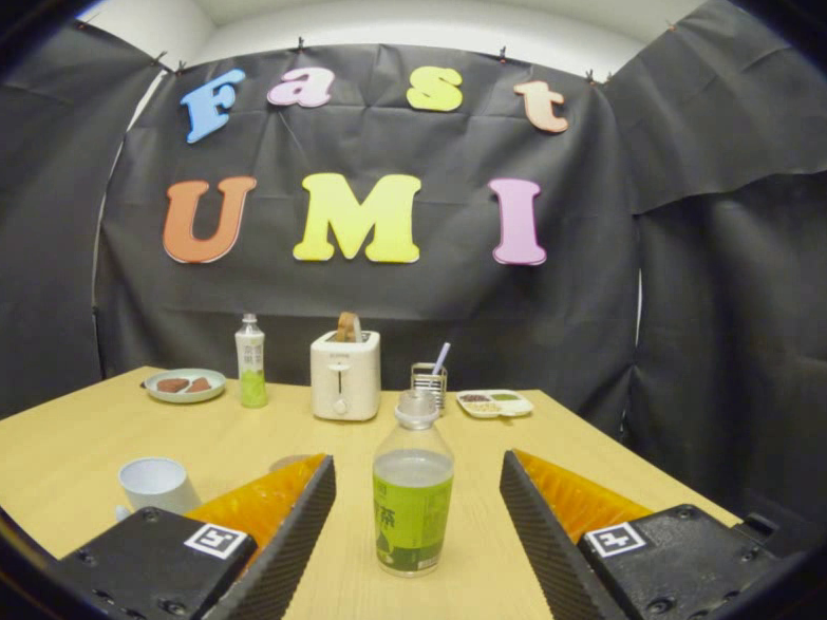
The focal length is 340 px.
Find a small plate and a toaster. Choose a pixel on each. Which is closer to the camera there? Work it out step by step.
Small plate: pixel (489, 404), depth ≈ 69.0 cm
Toaster: pixel (343, 361), depth ≈ 59.6 cm
Compare the depths: 59.6 < 69.0
Answer: toaster
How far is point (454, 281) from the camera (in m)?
0.915
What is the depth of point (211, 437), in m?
0.448
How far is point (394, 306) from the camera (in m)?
0.907
